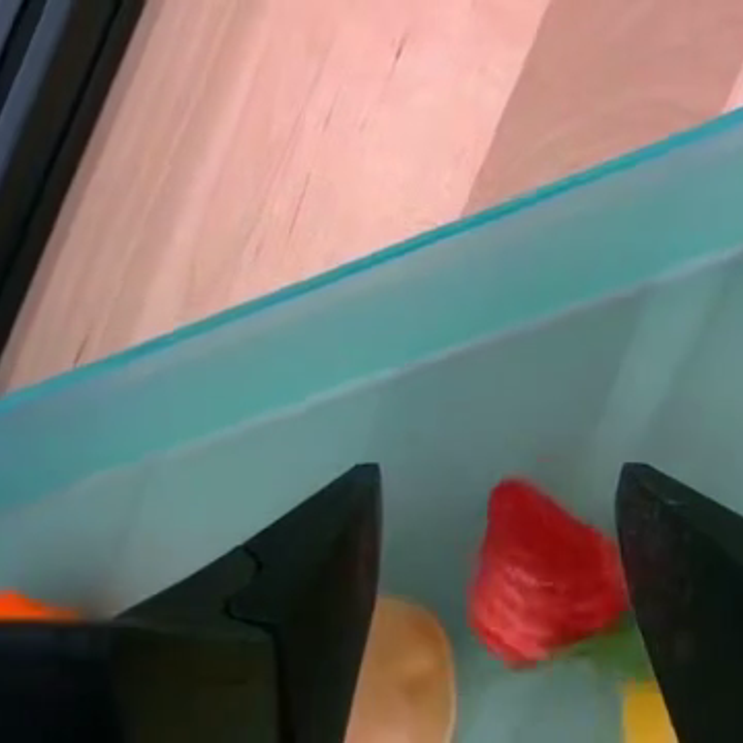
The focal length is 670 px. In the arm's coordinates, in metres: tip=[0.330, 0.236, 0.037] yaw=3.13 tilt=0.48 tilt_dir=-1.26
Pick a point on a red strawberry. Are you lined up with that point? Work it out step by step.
Red strawberry: at (550, 578)
Spot straight below the gripper: (512, 488)
Offset right in the image ≈ 0.007 m
Offset up in the image ≈ -0.015 m
Image right, in the arm's axes = (cos(yaw), sin(yaw)) = (cos(3.13), sin(3.13)) = (-1.000, 0.012)
Image up, in the arm's axes = (-sin(yaw), cos(yaw)) = (-0.012, -1.000)
Move = offset right · image right + offset up · image up = 0.007 · (-1.000, 0.012) + (-0.015) · (-0.012, -1.000) = (-0.007, 0.015) m
New position = tip + move = (0.330, 0.236) + (-0.007, 0.015) = (0.323, 0.251) m
Length of the move = √((-0.007)² + 0.015²) = 0.017 m
Lined up (within 0.02 m)? 0.017 < 0.02, so yes
